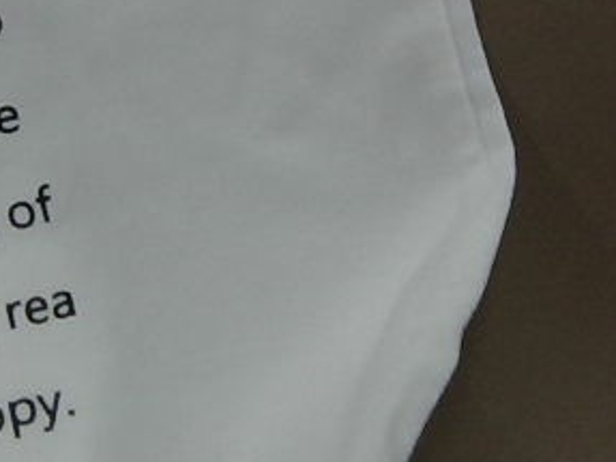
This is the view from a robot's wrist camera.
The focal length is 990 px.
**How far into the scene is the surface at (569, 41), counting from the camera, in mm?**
218 mm

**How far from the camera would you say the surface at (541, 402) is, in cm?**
22.8 cm

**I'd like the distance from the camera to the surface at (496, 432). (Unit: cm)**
23.0 cm

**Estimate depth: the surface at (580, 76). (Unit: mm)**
219 mm

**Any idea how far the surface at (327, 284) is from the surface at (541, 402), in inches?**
2.1 in

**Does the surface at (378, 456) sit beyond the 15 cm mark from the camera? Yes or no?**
Yes

